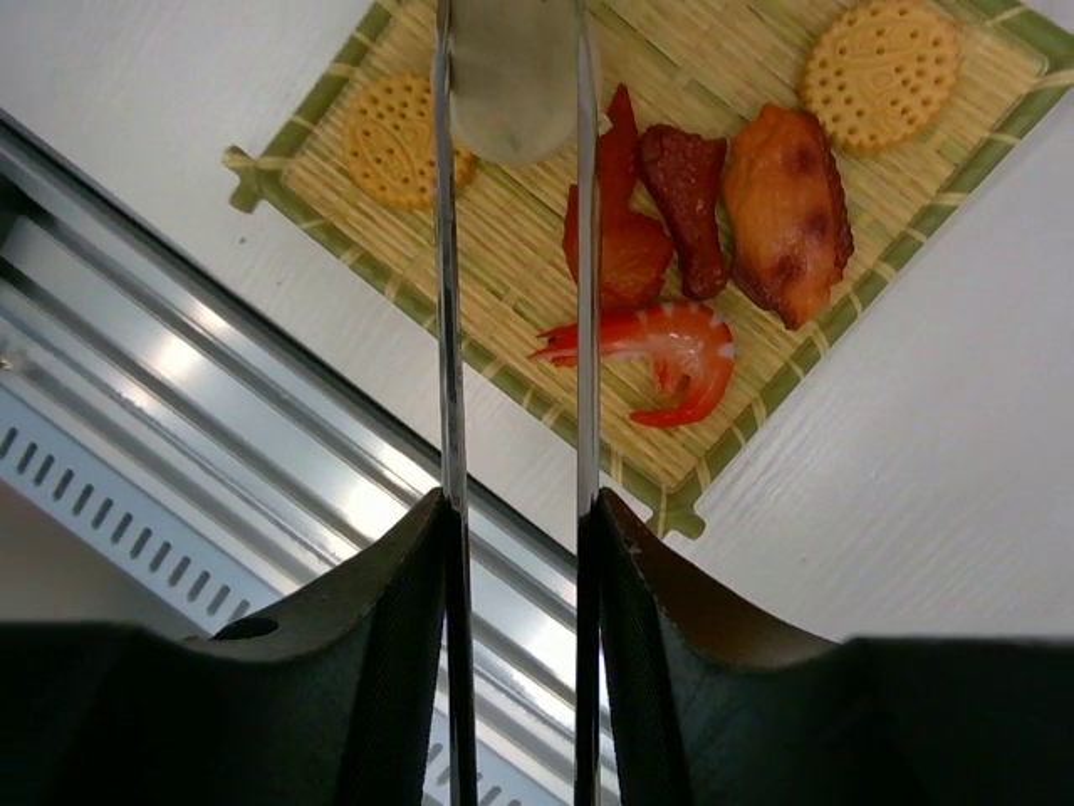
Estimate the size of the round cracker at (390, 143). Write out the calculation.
Real size ≈ 4.5 cm
Endpoints: (390, 78), (390, 205)
Size in the image = 205 − 78 = 127 px
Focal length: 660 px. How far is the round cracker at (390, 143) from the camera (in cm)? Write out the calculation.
Depth = focal length × real size ÷ size in the image = 660 × 4.5 ÷ 127 = 23.4 cm
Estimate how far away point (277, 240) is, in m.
0.270
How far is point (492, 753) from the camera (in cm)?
30.0
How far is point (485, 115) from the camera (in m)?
0.227
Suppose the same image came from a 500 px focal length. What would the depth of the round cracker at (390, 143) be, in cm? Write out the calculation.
Depth = focal length × real size ÷ size in the image = 500 × 4.5 ÷ 127 = 17.7 cm
